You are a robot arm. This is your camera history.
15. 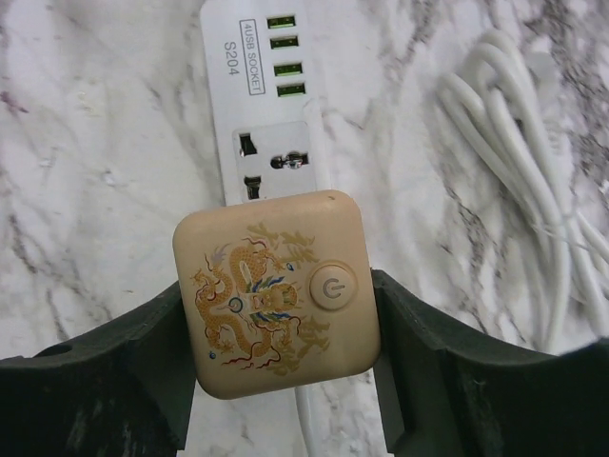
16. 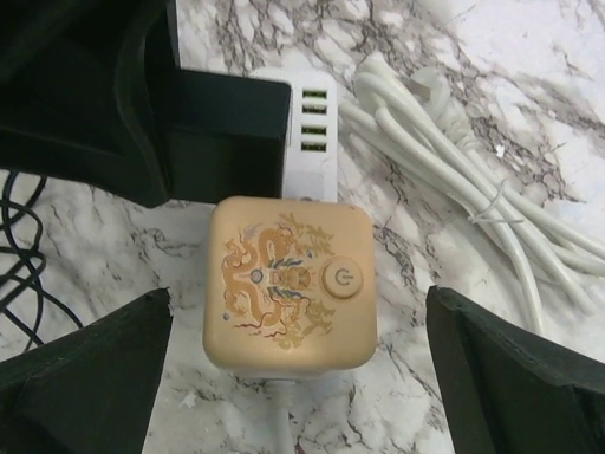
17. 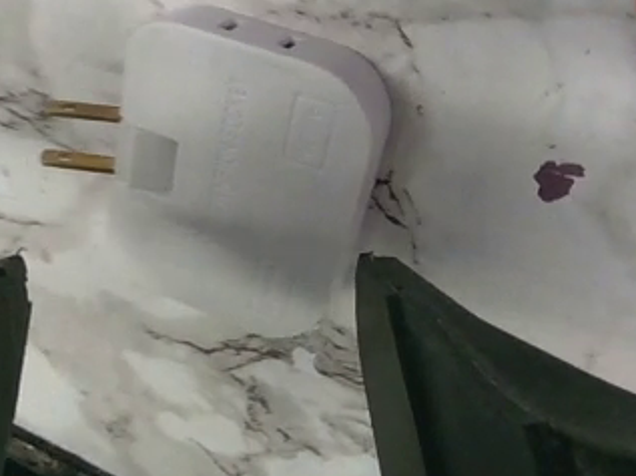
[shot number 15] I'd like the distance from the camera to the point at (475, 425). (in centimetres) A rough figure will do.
Measured from the camera, the point at (475, 425) is 6 cm away.
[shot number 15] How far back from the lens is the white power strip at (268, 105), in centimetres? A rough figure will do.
The depth of the white power strip at (268, 105) is 20 cm.
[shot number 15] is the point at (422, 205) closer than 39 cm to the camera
Yes
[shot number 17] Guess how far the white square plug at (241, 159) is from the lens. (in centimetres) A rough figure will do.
From where the picture was taken, the white square plug at (241, 159) is about 16 cm away.
